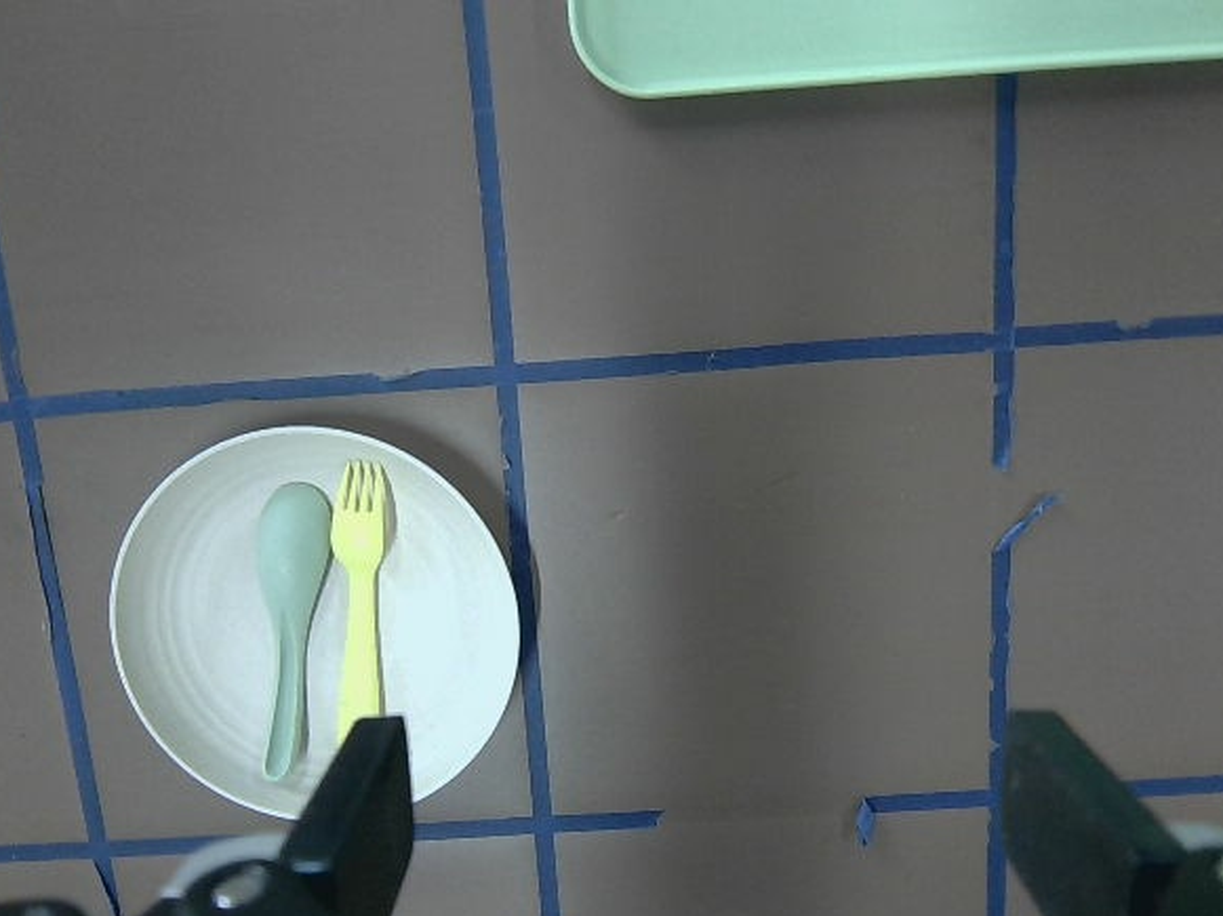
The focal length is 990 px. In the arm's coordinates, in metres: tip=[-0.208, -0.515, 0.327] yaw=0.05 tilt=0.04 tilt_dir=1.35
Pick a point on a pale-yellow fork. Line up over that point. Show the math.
Pale-yellow fork: at (361, 609)
Spot straight below the gripper: (664, 470)
Offset right in the picture: about -0.150 m
Offset up in the picture: about -0.067 m
Picture right, in the arm's axes = (cos(yaw), sin(yaw)) = (cos(0.05), sin(0.05)) = (0.999, 0.050)
Picture up, in the arm's axes = (-sin(yaw), cos(yaw)) = (-0.050, 0.999)
Move = offset right * picture right + offset up * picture up = -0.150 * (0.999, 0.050) + (-0.067) * (-0.050, 0.999) = (-0.146, -0.074) m
Target = tip + move = (-0.208, -0.515) + (-0.146, -0.074) = (-0.354, -0.589) m
Length of the move = sqrt((-0.146)^2 + (-0.074)^2) = 0.164 m
Lined up before moving (within 0.02 m)? 0.164 >= 0.02, so no
